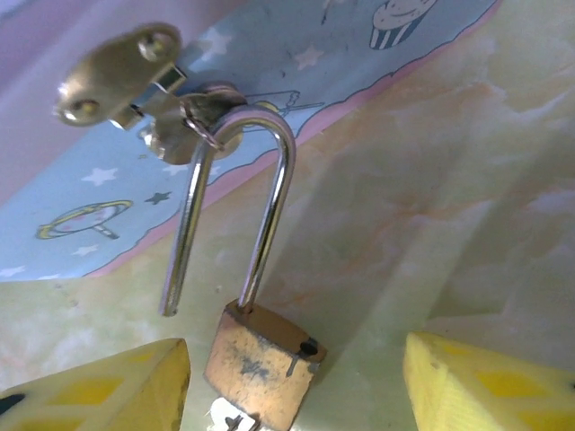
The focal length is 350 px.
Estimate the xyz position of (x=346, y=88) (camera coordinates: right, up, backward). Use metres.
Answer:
(0.015, 0.034, -0.094)

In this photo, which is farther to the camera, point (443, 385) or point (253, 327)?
point (253, 327)

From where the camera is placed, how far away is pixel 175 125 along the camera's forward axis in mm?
70

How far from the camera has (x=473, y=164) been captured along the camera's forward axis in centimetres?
9.5

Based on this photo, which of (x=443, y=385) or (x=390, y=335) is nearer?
(x=443, y=385)

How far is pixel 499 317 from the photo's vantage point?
0.292ft

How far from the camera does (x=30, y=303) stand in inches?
5.65

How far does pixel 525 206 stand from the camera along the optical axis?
3.53 inches

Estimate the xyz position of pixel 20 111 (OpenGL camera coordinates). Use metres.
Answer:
(-0.040, 0.015, -0.051)

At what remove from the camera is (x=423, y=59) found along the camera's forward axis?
0.100 m

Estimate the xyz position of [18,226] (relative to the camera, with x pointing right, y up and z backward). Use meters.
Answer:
(-0.060, -0.002, -0.077)

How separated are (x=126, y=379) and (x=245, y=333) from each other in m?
0.033

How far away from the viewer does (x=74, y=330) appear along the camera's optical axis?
0.441 ft

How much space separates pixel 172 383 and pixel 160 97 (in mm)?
64

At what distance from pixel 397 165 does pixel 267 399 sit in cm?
7.4

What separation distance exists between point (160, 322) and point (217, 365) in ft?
0.113

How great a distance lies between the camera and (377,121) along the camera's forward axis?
104 millimetres

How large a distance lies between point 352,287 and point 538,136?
6.4cm

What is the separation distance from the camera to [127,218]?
0.100m

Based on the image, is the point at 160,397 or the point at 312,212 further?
the point at 312,212

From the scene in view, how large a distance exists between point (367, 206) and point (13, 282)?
5.97 inches
